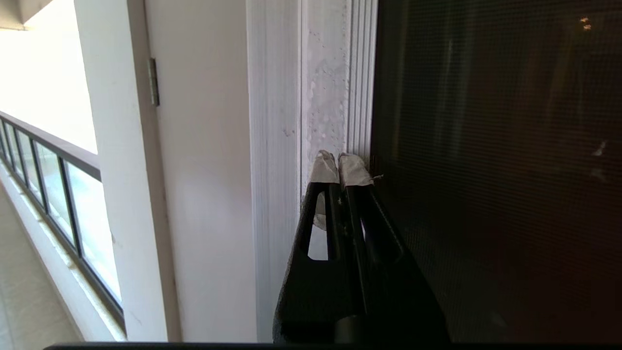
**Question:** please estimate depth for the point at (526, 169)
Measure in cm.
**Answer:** Roughly 17.1 cm.

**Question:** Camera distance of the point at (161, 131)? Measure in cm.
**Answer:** Roughly 55.1 cm.

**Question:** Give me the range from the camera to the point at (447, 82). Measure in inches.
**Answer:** Roughly 7.6 in.

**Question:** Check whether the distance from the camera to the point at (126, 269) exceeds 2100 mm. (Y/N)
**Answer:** N.

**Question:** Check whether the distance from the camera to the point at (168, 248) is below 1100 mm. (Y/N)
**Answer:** Y.

